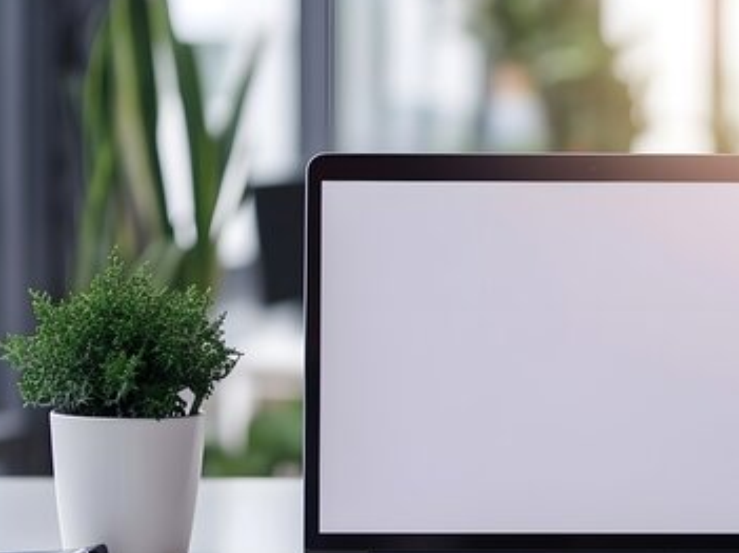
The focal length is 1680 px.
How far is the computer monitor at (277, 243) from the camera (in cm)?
306.8
